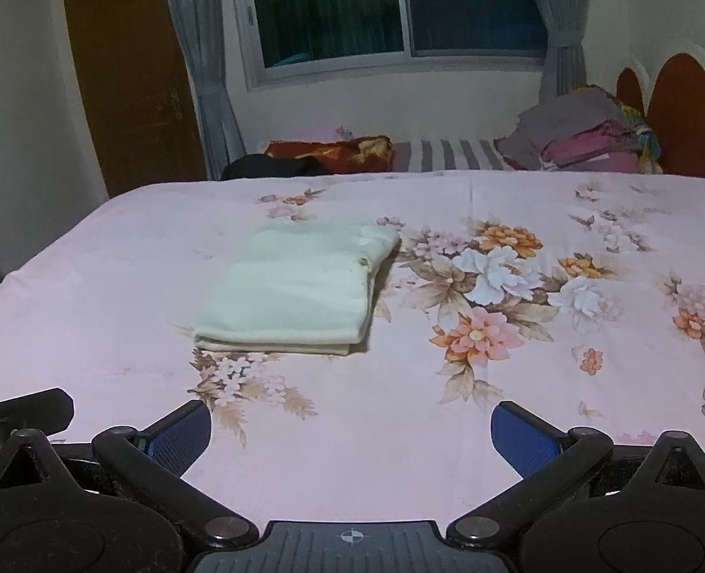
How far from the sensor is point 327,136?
85.25 inches

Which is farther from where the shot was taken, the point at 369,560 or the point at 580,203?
the point at 580,203

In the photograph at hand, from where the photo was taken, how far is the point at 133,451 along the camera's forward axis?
0.248 ft

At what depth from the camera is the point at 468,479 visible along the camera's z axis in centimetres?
27.7

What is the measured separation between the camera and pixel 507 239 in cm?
58.0

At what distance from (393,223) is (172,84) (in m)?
2.083

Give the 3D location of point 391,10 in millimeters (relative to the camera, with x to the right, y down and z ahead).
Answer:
(200, -1441, 1873)

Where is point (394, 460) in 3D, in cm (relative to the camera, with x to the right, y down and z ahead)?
(3.2, 13.1, 30.0)

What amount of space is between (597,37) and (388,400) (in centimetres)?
228.4

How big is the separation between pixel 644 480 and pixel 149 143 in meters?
2.734

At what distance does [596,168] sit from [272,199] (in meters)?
1.261

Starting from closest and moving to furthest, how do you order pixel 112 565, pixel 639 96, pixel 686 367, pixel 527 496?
pixel 112 565, pixel 527 496, pixel 686 367, pixel 639 96

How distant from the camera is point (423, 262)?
0.546 metres

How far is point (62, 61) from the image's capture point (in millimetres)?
2002

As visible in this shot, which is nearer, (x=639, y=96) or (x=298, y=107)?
(x=639, y=96)

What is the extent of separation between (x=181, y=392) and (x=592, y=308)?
449 millimetres

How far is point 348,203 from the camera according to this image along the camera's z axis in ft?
2.437

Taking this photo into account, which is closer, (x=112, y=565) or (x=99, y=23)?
(x=112, y=565)

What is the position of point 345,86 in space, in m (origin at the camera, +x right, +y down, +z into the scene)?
(-0.034, -1.055, 2.066)

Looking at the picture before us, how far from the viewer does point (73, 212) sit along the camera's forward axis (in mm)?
2340

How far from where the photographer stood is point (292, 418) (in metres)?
0.346

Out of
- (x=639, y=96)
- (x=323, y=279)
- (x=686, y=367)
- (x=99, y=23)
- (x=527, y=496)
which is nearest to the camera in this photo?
(x=527, y=496)

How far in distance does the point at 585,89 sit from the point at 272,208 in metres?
1.742
